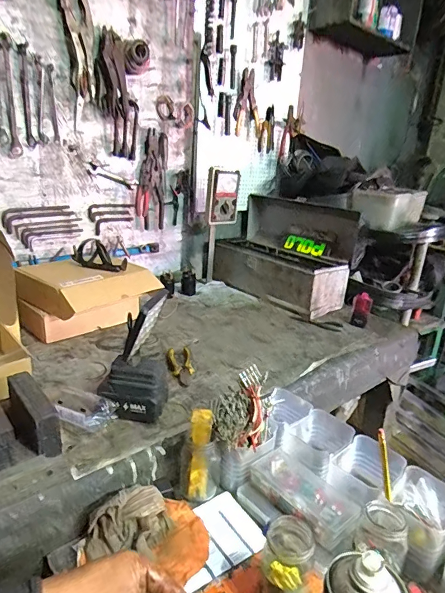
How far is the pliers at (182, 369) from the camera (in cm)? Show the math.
Opposite edges: (173, 348), (182, 386)
Physical size parallel to the image plane ≈ 8.6 cm
Size in pixels = √((182 − 173)² + (386 − 348)²) = 39 px
Focal length ≈ 410 px
Depth = focal length × physical size ÷ size in pixels = 410 × 8.6 ÷ 39 = 90.4 cm
